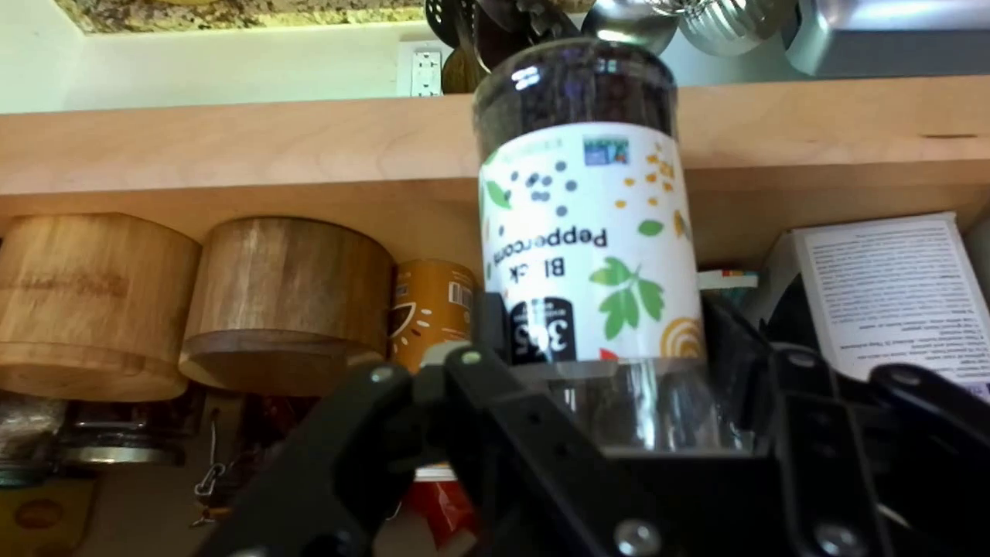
**Question:** Tell me if the wooden container at (290, 299) is wider than 14 cm.
**Answer:** no

**Question:** Can you tell how far the wooden container at (290, 299) is from the camera?
**Answer:** about 24.8 cm

